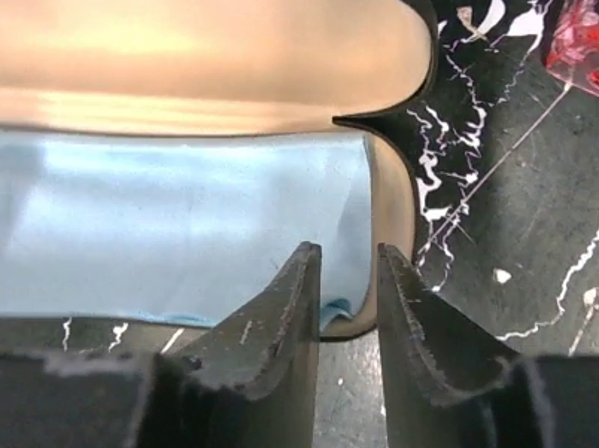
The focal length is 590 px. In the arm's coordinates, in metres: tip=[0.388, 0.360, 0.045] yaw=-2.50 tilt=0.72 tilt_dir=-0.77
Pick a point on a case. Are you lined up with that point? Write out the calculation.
Case: at (103, 30)
Spot straight below the gripper: (354, 247)
Offset right in the picture ≈ -0.059 m
Offset up in the picture ≈ 0.059 m
Picture right, in the arm's axes = (cos(yaw), sin(yaw)) = (cos(-2.50), sin(-2.50)) = (-0.801, -0.598)
Picture up, in the arm's axes = (-sin(yaw), cos(yaw)) = (0.598, -0.801)
Move = offset right × picture right + offset up × picture up = -0.059 × (-0.801, -0.598) + 0.059 × (0.598, -0.801) = (0.083, -0.012) m
Goal = tip + move = (0.388, 0.360) + (0.083, -0.012) = (0.471, 0.348) m
Length of the move = √(0.083² + (-0.012)²) = 0.084 m
Lined up (within 0.02 m)? 0.084 ≥ 0.02, so no
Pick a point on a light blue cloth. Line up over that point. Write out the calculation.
Light blue cloth: at (27, 224)
Spot straight below the gripper: (354, 247)
Offset right in the picture ≈ -0.099 m
Offset up in the picture ≈ 0.005 m
Picture right, in the arm's axes = (cos(yaw), sin(yaw)) = (cos(-2.50), sin(-2.50)) = (-0.801, -0.598)
Picture up, in the arm's axes = (-sin(yaw), cos(yaw)) = (0.598, -0.801)
Move = offset right × picture right + offset up × picture up = -0.099 × (-0.801, -0.598) + 0.005 × (0.598, -0.801) = (0.082, 0.055) m
Goal = tip + move = (0.388, 0.360) + (0.082, 0.055) = (0.470, 0.415) m
Length of the move = √(0.082² + 0.055²) = 0.099 m
Lined up before the move (within 0.02 m)? 0.099 ≥ 0.02, so no
